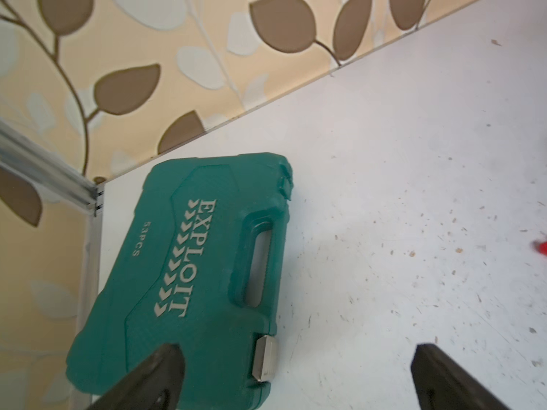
Prompt: What is the Euclidean distance from the gripper fingertips to the case?
Response: 0.168 m

